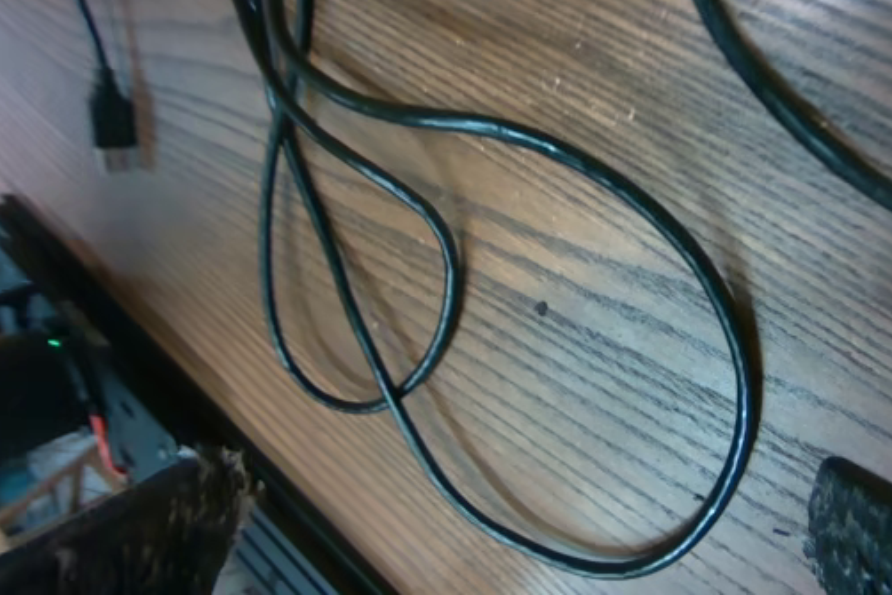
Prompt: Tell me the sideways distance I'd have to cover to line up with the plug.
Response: Left by 197 mm

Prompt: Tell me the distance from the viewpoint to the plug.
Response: 264 mm

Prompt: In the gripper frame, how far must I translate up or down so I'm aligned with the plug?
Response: Up by 31 mm

